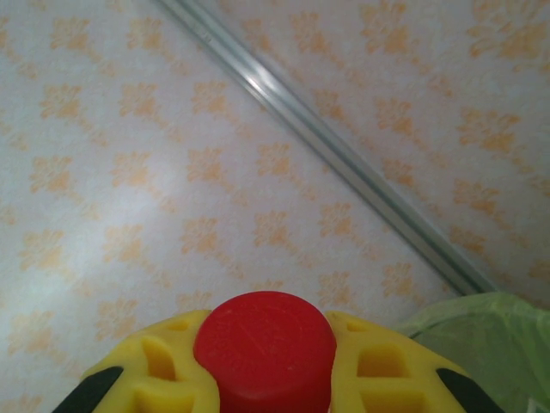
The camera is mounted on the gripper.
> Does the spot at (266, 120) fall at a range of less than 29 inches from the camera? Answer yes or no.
Yes.
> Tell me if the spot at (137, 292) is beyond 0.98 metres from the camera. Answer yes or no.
No.
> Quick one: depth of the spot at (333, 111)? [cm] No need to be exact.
Somewhere near 42 centimetres.
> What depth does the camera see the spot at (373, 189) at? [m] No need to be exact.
0.45 metres, roughly.
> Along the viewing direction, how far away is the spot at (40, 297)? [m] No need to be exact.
0.40 metres.
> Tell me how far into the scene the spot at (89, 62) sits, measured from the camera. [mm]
It's roughly 443 millimetres from the lens.
